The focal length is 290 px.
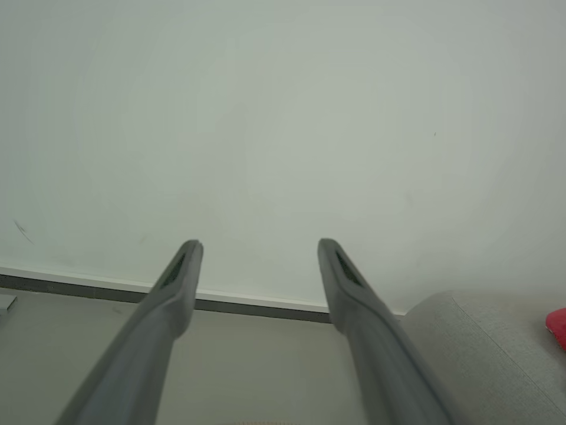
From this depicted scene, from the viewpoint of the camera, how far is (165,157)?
23.29 inches

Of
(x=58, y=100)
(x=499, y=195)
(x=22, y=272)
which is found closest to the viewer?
(x=58, y=100)

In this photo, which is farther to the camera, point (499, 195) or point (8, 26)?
point (499, 195)

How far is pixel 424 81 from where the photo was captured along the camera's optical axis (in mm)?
641

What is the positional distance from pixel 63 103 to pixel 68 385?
1.798 ft

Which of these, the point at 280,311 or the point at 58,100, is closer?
the point at 58,100

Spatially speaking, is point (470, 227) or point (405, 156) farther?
point (470, 227)

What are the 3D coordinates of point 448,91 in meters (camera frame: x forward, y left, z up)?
(0.661, -0.358, 0.262)

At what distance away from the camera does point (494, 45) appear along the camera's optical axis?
25.06 inches

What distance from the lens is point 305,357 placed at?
749 mm

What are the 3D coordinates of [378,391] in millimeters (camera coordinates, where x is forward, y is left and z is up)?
(63, -21, -39)

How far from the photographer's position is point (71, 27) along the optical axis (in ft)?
1.525

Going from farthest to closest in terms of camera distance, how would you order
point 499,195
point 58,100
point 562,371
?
point 499,195 > point 58,100 > point 562,371

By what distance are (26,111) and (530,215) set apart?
127.2 cm

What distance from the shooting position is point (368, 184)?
2.362 feet

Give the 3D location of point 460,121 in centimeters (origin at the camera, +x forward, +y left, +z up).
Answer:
(69.8, -40.6, 20.7)

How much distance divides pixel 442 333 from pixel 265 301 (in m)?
0.427

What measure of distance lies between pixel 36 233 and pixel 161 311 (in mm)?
744

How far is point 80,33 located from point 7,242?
49.2cm

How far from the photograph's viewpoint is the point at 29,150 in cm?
52.4

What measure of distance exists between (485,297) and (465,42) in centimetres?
52.1

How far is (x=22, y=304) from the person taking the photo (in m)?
0.602

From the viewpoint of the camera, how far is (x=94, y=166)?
1.855 feet
